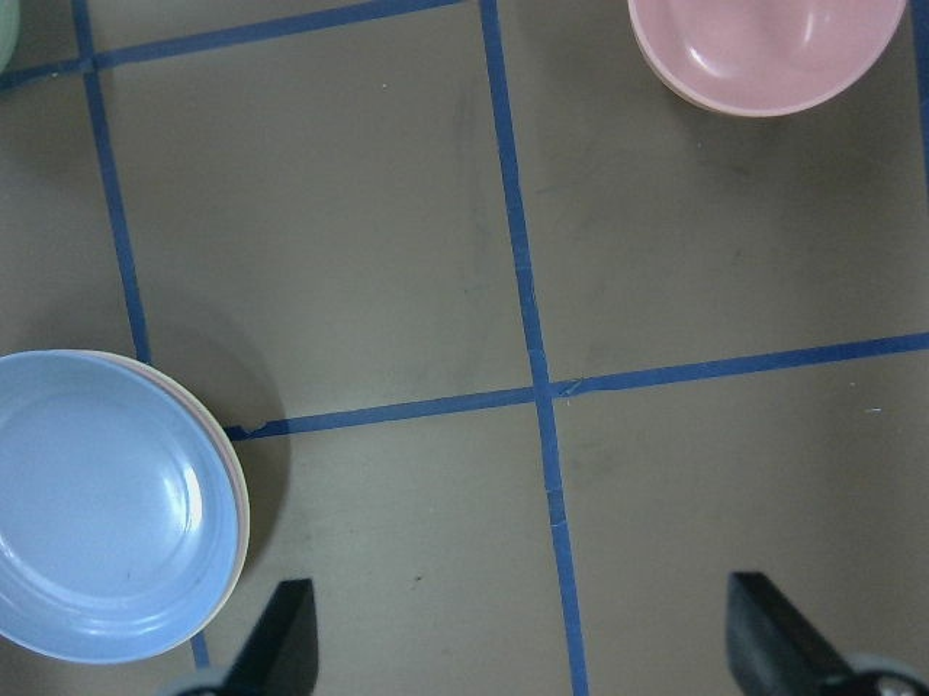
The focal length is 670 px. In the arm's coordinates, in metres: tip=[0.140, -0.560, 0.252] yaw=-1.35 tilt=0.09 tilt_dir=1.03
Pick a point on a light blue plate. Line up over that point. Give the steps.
Light blue plate: pixel (121, 529)
Going straight down, the gripper lands at: (516, 424)
Offset right in the picture ≈ -0.256 m
Offset up in the picture ≈ -0.064 m
Picture right, in the arm's axes = (cos(yaw), sin(yaw)) = (cos(-1.35), sin(-1.35)) = (0.219, -0.976)
Picture up, in the arm's axes = (-sin(yaw), cos(yaw)) = (0.976, 0.219)
Move = offset right · picture right + offset up · picture up = -0.256 · (0.219, -0.976) + (-0.064) · (0.976, 0.219) = (-0.119, 0.236) m
New position = tip + move = (0.140, -0.560) + (-0.119, 0.236) = (0.021, -0.324) m
Length of the move = √((-0.119)² + 0.236²) = 0.264 m
Lined up to begin with (within 0.02 m)? 0.264 ≥ 0.02, so no
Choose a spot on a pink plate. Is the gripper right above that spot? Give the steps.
Pink plate: pixel (736, 57)
Going straight down, the gripper lands at: (516, 424)
Offset right in the picture ≈ 0.128 m
Offset up in the picture ≈ 0.209 m
Picture right, in the arm's axes = (cos(yaw), sin(yaw)) = (cos(-1.35), sin(-1.35)) = (0.219, -0.976)
Picture up, in the arm's axes = (-sin(yaw), cos(yaw)) = (0.976, 0.219)
Move = offset right · picture right + offset up · picture up = 0.128 · (0.219, -0.976) + 0.209 · (0.976, 0.219) = (0.232, -0.079) m
New position = tip + move = (0.140, -0.560) + (0.232, -0.079) = (0.372, -0.639) m
Length of the move = √(0.232² + (-0.079)²) = 0.245 m
Lined up (within 0.02 m)? 0.245 ≥ 0.02, so no
